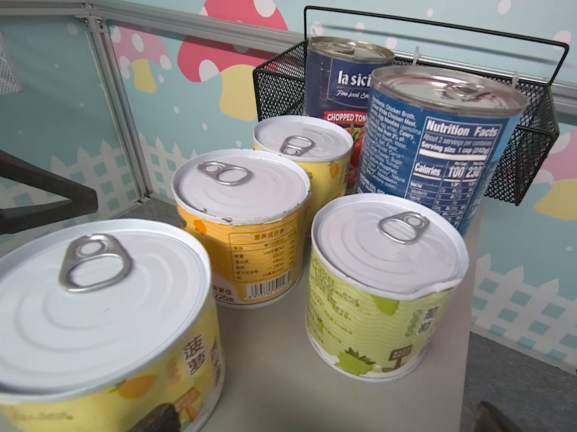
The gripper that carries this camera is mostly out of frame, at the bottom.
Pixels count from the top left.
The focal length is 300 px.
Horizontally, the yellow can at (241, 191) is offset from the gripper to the left.
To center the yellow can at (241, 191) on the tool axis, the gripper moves 4.4 centimetres to the left and 4.2 centimetres up.
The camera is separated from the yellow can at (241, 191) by 16.4 centimetres.
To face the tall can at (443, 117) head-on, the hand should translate 5.8 centimetres to the right and 7.8 centimetres up.
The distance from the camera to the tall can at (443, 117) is 14.2 centimetres.
